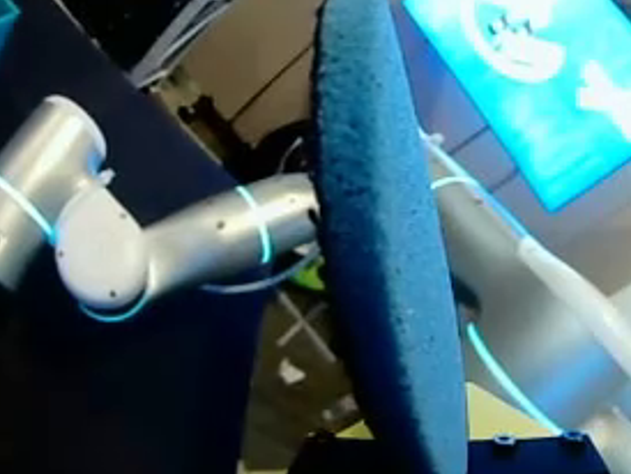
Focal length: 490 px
(1) The spot at pixel (146, 360) — depth?
Solution: approx. 65.5 cm
(2) Compute the depth of the spot at pixel (176, 100) in camera coordinates.
Solution: approx. 240.9 cm
(3) what is distance of the spot at pixel (146, 208) to the camera
Solution: approx. 81.8 cm
(4) What is the distance between the spot at pixel (130, 380) and the spot at pixel (146, 360), measured point to point?
Solution: approx. 4.6 cm
(5) More than 200 cm between the camera and the spot at pixel (599, 72)? (Y/N)
Solution: N
(6) Estimate how far from the lens the spot at pixel (270, 376) is.
Solution: approx. 189.0 cm
